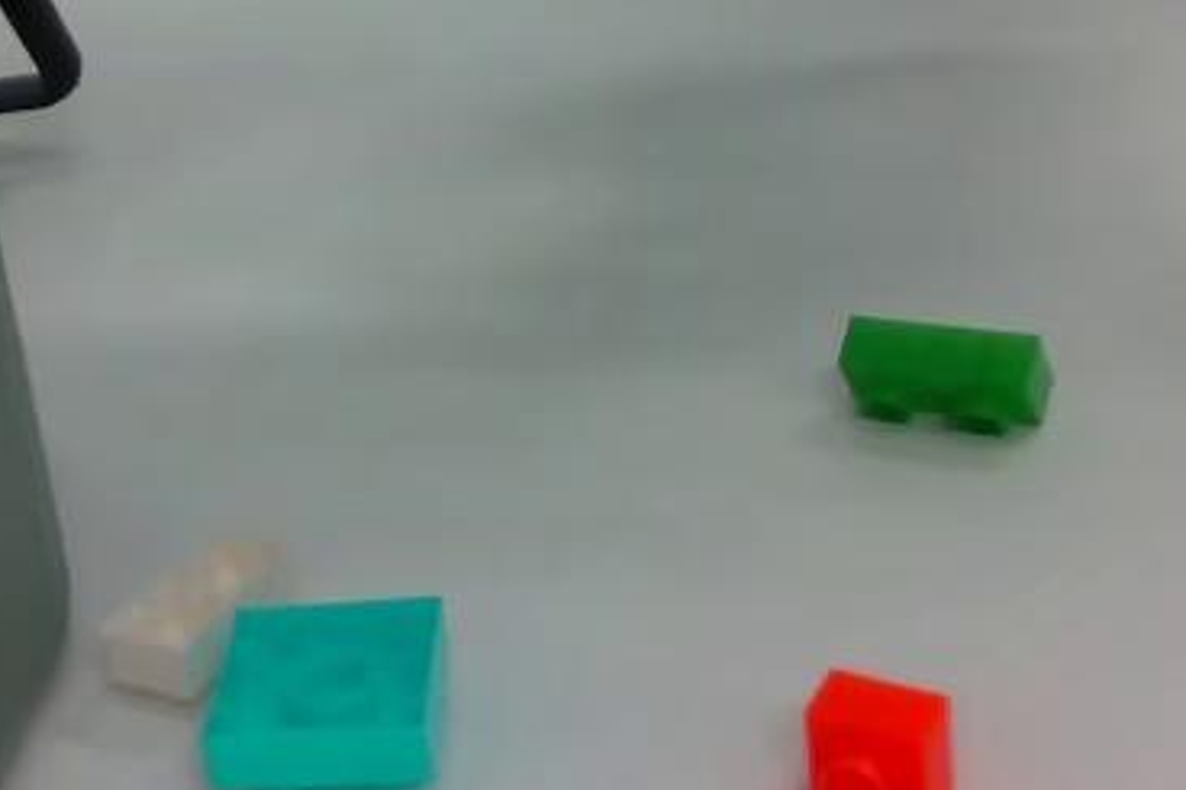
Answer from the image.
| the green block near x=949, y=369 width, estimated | 17mm |
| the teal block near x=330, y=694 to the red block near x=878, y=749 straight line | 75mm |
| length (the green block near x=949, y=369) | 34mm |
